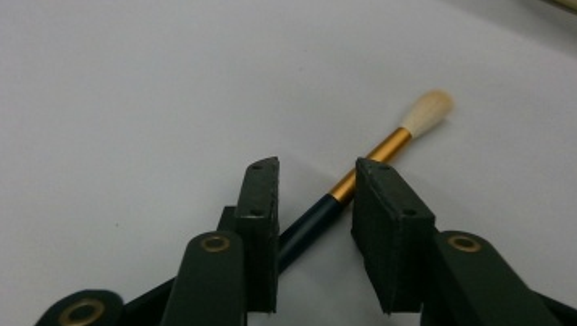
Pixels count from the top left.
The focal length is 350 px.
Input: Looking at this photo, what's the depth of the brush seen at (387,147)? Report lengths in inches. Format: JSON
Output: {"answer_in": 5}
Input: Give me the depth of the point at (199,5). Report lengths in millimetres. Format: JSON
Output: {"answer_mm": 150}
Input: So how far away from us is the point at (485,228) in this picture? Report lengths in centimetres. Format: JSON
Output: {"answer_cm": 11}
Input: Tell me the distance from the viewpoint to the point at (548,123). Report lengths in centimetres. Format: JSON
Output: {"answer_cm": 12}
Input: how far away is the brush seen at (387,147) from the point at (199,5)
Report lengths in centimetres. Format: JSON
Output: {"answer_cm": 10}
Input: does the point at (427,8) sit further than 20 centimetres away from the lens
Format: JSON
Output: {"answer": false}
